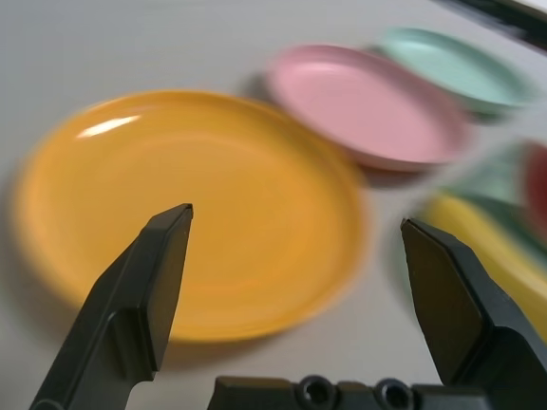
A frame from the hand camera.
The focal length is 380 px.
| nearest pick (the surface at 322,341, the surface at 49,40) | the surface at 322,341 |
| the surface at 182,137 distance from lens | 28.3 cm |
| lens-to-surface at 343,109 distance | 35.1 cm |
